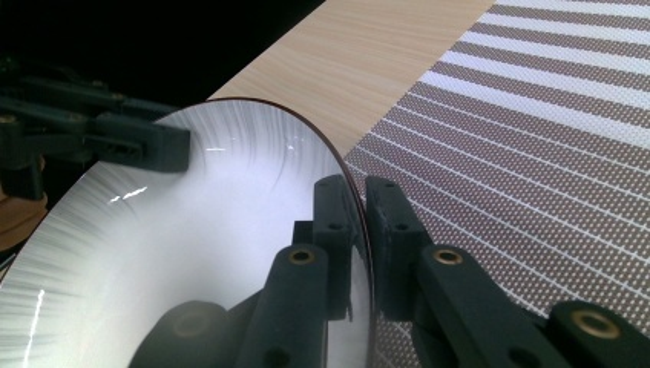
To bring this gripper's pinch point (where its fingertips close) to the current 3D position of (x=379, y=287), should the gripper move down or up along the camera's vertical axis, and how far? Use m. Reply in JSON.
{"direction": "down", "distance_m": 0.019}

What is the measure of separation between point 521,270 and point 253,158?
12.8 centimetres

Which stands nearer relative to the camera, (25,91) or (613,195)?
(613,195)

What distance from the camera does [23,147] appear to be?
0.136 m

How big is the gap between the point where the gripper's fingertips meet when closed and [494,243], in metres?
0.074

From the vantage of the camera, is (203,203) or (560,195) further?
(203,203)

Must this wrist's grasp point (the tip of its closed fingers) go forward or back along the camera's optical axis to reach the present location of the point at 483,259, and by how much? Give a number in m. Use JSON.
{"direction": "forward", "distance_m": 0.027}

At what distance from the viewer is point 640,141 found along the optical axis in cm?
14.6

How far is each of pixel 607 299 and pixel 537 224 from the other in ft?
0.114

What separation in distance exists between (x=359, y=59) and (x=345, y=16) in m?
0.075

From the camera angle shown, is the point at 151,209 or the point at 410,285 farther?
the point at 151,209

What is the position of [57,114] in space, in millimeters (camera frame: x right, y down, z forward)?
(-118, -30, 146)

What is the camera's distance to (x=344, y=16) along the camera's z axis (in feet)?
0.999

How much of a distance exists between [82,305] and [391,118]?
200 millimetres

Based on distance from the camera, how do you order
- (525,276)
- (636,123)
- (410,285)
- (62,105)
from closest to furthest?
(410,285)
(525,276)
(636,123)
(62,105)

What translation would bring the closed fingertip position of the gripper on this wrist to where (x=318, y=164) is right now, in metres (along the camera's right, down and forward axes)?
(-0.011, -0.014, 0.033)

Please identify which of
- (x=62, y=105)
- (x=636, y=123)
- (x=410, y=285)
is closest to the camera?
(x=410, y=285)

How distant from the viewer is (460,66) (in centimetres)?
21.3

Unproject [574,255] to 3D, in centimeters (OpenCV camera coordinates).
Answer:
(9.8, 2.8, 12.9)

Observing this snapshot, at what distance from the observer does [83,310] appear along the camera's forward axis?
0.170m

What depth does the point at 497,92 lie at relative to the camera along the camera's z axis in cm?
19.0

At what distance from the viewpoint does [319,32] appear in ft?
0.993

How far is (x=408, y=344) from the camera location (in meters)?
0.128

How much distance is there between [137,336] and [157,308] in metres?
0.015

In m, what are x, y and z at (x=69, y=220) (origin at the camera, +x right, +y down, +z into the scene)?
(-0.134, 0.020, 0.173)

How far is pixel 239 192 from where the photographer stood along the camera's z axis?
0.169 meters

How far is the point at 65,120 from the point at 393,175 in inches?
6.21
